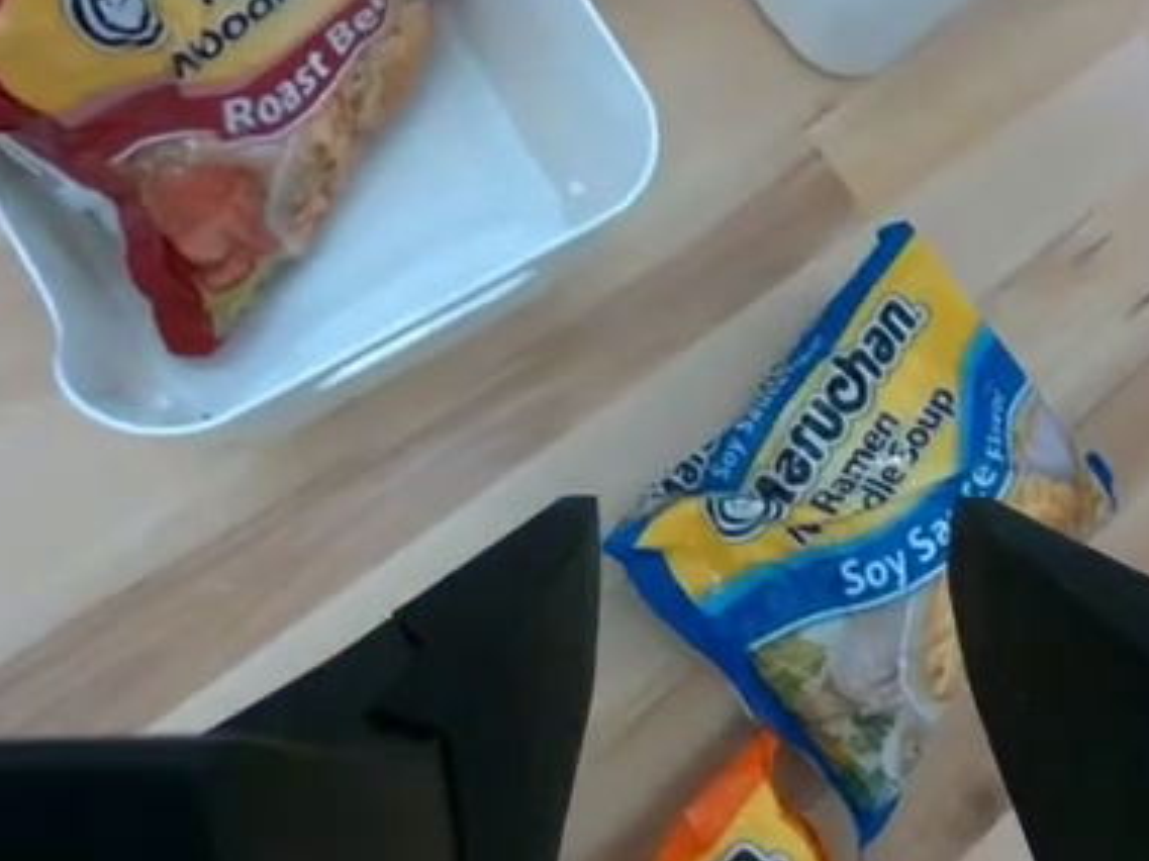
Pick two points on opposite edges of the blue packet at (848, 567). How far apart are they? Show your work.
True size ≈ 12.7 cm
Opposite edges: (738, 694), (1024, 368)
Size in the image = √((1024 - 738)² + (694 - 368)²) = 434 px
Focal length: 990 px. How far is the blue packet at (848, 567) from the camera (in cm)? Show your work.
Depth = focal length · true size / size in the image = 990 · 12.7 / 434 = 29.0 cm
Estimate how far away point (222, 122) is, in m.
0.230
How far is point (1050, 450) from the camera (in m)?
0.290
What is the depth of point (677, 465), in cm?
28.6
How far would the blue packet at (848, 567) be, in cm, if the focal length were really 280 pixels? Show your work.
Depth = focal length · true size / size in the image = 280 · 12.7 / 434 = 8.2 cm
